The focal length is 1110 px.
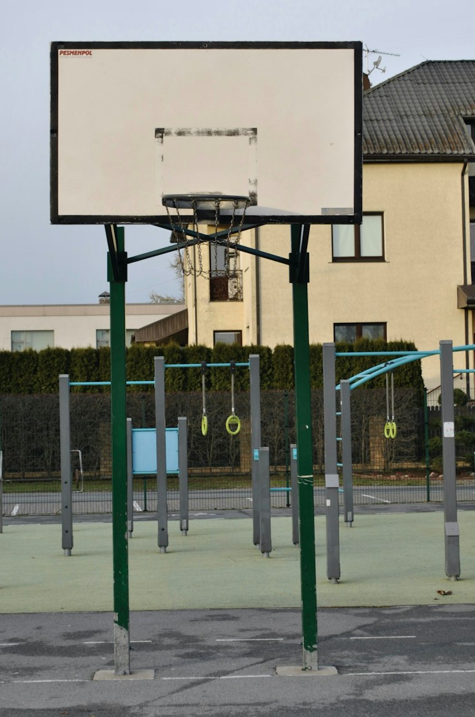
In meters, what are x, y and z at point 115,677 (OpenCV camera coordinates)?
(-0.81, 2.11, 7.39)

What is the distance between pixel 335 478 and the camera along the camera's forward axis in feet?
36.7

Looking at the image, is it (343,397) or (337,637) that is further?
(343,397)

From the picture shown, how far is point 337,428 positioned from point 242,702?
67.2 ft

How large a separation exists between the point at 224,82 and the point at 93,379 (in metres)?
23.4

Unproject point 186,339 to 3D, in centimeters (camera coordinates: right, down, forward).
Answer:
(-185, -70, 4065)

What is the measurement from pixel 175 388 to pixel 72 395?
128 inches

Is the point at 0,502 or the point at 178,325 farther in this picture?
the point at 178,325

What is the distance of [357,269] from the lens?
30.8 metres

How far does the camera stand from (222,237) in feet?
24.9

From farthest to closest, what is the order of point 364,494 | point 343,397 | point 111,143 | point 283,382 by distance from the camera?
point 283,382 → point 364,494 → point 343,397 → point 111,143

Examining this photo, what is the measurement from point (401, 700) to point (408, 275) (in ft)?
81.7

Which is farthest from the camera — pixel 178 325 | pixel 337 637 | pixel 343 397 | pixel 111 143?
pixel 178 325

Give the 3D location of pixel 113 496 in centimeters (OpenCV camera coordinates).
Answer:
(-81, 90, 723)

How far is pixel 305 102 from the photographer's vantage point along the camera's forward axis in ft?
24.6

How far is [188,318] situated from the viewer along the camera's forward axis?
1430 inches

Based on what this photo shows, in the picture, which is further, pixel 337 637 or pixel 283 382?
pixel 283 382

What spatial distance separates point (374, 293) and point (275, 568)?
18.8 metres

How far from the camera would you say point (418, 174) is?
101 ft

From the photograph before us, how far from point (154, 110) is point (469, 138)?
2546 cm

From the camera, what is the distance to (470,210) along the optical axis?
109 ft

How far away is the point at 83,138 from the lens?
7348 mm

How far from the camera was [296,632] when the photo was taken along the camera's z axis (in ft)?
29.4
